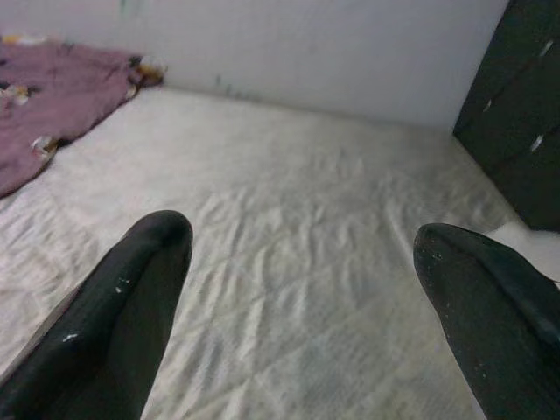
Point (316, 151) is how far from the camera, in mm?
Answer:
Approximately 1002 millimetres
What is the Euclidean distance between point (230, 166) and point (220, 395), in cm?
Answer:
Approximately 55.9 centimetres
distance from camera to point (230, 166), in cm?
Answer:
Approximately 87.8 centimetres
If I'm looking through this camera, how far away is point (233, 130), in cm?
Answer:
Approximately 104.4 centimetres
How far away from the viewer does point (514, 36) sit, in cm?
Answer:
Approximately 96.3 centimetres
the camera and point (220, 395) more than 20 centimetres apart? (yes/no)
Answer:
Yes
